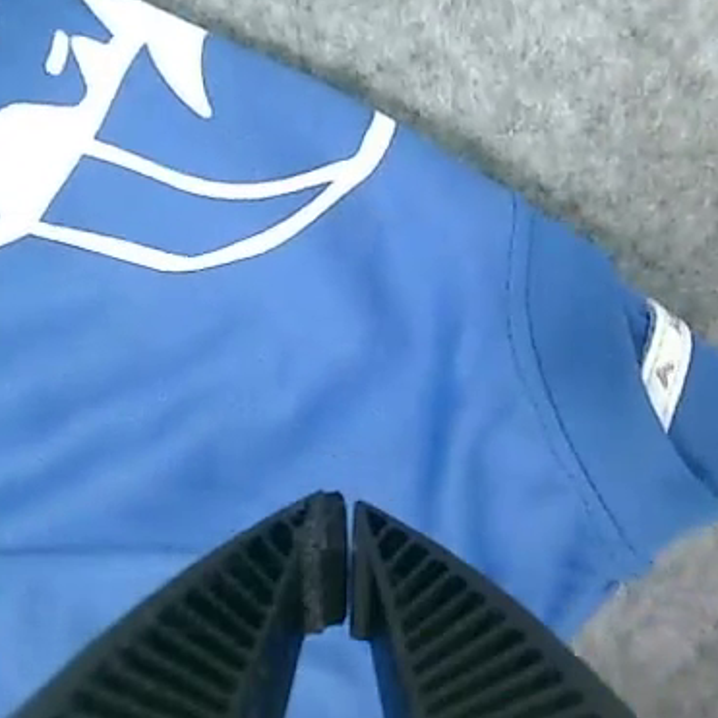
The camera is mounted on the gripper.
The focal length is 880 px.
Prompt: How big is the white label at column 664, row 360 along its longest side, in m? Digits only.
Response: 0.026

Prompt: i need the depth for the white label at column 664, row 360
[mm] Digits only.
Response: 207

